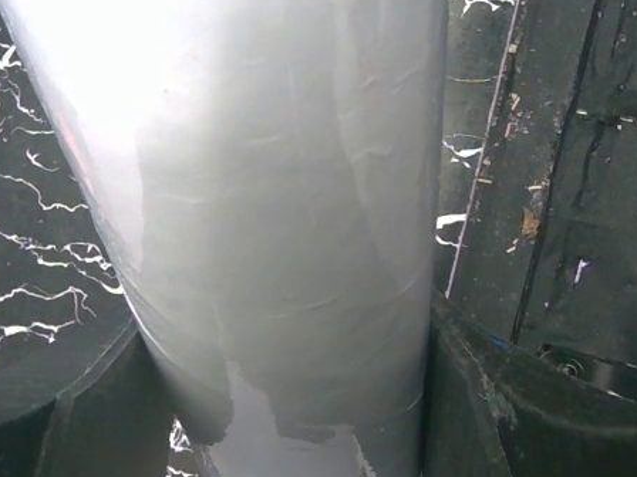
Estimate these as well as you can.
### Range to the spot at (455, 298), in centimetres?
31.2 centimetres

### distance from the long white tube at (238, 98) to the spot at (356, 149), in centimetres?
1.6 centimetres

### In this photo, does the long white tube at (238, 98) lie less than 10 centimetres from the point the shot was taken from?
yes

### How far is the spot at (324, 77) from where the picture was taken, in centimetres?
6.8 centimetres

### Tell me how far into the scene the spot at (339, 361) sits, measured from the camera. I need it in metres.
0.094 metres

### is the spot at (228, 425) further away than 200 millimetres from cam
no

